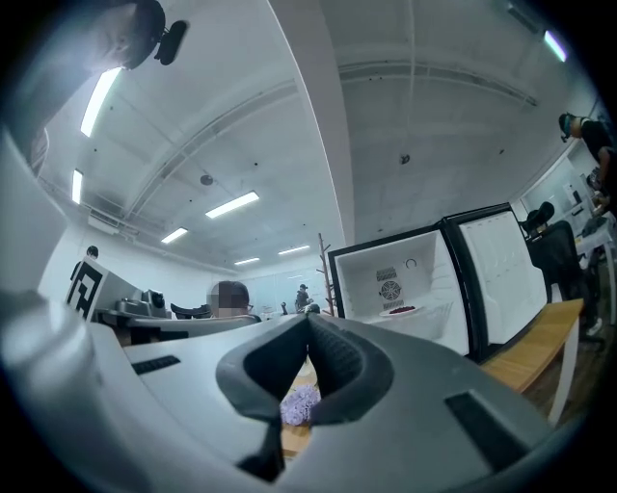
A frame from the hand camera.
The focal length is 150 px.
[request] Please give distance of the plate located at (400, 311) from the point at (339, 241). (Unit: meters)
[reply] 4.98 metres.
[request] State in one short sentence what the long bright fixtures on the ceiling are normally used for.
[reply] They are used to light the room.
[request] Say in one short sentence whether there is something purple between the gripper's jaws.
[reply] Yes, a fluffy-looking purple object is visible between the jaws.
[request] What's the depth of the point at (188, 236) in this frame? (Unit: meters)
[reply] 4.05 metres.
[request] Work out how far the plate located at (400, 311) is from the camera's viewpoint. (Unit: meters)
[reply] 0.41 metres.
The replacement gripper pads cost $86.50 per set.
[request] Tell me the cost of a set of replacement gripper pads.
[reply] $86.50 per set
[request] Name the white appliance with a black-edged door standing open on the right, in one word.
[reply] Fridge
